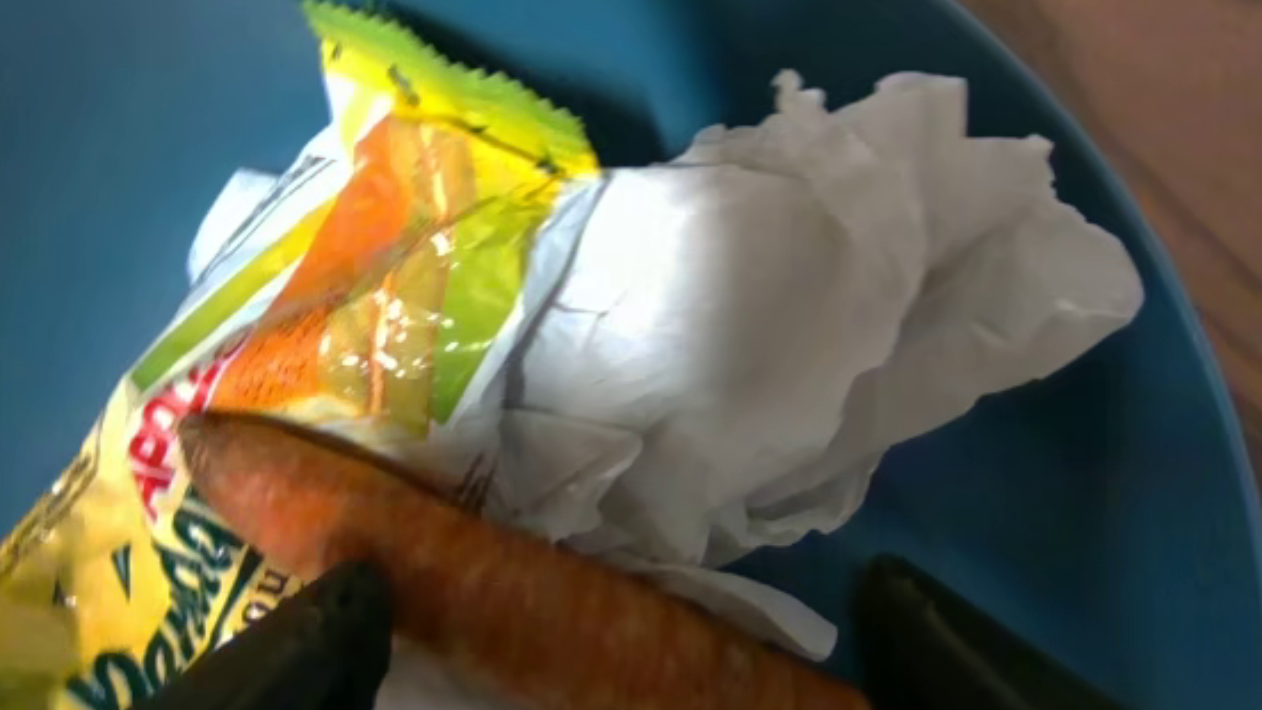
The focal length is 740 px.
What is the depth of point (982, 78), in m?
0.10
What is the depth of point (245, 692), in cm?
6.6
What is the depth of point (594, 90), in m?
0.12
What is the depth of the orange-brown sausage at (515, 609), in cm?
8.7
